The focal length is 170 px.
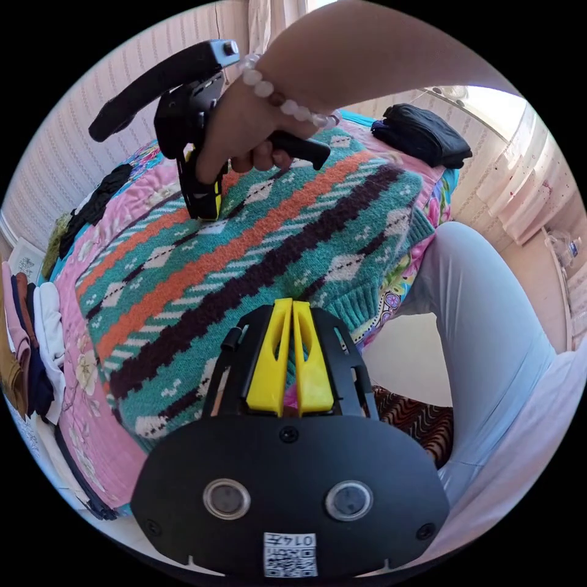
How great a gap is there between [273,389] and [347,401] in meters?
0.031

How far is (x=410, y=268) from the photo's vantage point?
30.6 centimetres

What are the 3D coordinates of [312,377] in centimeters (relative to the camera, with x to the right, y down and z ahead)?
(0.7, 3.4, 7.2)

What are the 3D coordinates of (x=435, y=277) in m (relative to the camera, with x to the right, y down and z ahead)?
(0.295, -0.049, 0.290)

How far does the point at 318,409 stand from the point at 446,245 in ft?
1.328

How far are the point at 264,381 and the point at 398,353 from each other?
1007 millimetres

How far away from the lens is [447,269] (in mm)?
256

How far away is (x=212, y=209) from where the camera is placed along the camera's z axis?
171 mm

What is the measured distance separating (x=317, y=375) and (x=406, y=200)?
0.895 feet

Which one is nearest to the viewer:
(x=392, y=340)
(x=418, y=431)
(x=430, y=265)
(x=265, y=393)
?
(x=265, y=393)

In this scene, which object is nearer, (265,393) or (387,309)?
(265,393)

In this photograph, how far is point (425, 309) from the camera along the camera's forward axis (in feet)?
1.224

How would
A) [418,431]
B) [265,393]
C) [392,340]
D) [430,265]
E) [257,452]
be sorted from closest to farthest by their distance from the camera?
[257,452], [265,393], [418,431], [430,265], [392,340]

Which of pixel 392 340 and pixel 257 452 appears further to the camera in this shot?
pixel 392 340

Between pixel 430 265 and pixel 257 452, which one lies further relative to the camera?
pixel 430 265

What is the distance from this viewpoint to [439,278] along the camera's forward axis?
0.276 meters

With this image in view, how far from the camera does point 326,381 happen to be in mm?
70

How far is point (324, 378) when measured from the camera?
2.81 inches

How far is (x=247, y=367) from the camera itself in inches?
2.91

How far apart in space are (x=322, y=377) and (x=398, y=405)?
1.502 feet

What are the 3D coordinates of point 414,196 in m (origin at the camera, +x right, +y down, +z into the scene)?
(0.188, -0.163, 0.203)

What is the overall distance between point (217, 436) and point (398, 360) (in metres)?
1.035

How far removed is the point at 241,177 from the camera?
20.0 centimetres
